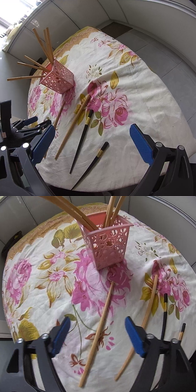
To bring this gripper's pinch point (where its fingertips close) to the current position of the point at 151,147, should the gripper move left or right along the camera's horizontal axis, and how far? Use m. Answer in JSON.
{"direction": "right", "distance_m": 0.056}

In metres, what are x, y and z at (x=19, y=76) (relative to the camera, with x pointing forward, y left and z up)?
(0.730, 0.857, 0.244)

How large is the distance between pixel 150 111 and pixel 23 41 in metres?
1.293

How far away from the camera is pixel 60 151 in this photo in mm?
239

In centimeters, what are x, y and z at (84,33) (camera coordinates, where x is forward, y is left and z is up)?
(43.9, 7.1, 36.9)

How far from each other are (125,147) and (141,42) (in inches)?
31.25

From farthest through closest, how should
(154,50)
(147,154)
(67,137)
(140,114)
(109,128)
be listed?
(154,50)
(67,137)
(109,128)
(140,114)
(147,154)

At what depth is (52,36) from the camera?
0.818 meters

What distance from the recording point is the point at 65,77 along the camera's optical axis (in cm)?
28.6

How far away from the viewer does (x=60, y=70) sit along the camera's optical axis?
10.68 inches

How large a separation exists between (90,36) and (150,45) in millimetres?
505

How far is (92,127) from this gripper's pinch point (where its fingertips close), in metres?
0.099

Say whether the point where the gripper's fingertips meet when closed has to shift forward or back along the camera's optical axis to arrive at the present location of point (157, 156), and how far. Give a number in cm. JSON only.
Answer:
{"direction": "back", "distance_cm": 7.7}

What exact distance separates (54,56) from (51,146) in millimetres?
518

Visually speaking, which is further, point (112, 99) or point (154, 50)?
point (154, 50)

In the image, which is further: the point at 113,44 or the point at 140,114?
the point at 113,44

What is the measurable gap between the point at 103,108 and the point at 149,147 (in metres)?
0.164

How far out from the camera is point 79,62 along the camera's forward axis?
0.354 metres

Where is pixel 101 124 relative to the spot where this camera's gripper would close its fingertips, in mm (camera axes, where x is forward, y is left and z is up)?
(84, -15, -23)

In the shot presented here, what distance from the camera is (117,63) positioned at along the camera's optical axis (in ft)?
0.829

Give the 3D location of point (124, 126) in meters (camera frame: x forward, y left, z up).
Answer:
(0.184, -0.055, -0.059)

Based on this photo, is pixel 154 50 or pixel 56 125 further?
pixel 154 50

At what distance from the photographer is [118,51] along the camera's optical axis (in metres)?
0.270

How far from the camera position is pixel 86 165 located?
0.185 m

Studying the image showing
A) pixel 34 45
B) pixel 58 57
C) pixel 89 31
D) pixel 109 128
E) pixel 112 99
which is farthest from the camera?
pixel 34 45

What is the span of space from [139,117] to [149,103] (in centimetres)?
3.7

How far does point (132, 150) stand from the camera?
0.505ft
